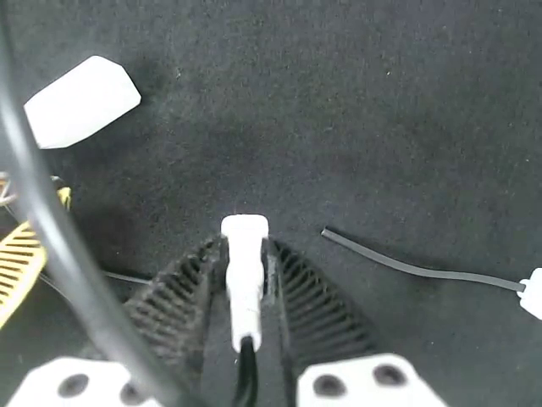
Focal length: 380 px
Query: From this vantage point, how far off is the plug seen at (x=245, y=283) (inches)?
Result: approximately 4.7 inches
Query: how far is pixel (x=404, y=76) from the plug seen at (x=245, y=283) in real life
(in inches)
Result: approximately 5.7 inches
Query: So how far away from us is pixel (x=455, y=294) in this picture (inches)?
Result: approximately 9.1 inches
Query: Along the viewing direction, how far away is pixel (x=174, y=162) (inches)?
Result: approximately 8.0 inches
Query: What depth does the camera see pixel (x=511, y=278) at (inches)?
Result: approximately 9.1 inches
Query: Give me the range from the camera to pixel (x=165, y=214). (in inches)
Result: approximately 8.2 inches
